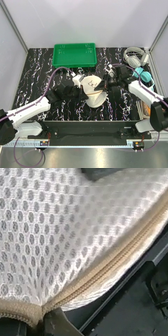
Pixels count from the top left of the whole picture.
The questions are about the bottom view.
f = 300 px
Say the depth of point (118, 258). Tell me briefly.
Seen from the camera, point (118, 258) lies at a depth of 4.8 in.
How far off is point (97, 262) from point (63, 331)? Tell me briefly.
Taking depth into account, point (63, 331) and point (97, 262) are 1.3 in apart.
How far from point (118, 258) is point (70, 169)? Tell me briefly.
Point (70, 169) and point (118, 258) sit about 1.6 in from each other.
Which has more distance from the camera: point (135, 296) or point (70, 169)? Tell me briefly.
Comparing how far point (70, 169) and point (135, 296) are from the camera, the farther is point (135, 296).
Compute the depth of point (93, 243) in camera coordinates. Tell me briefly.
In this image, the depth of point (93, 243) is roughly 4.7 in.
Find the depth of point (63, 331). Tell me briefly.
The distance between the lens and point (63, 331) is 3.8 in.
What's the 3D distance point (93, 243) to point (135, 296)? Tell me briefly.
The distance of point (93, 243) from point (135, 296) is about 12.3 in.
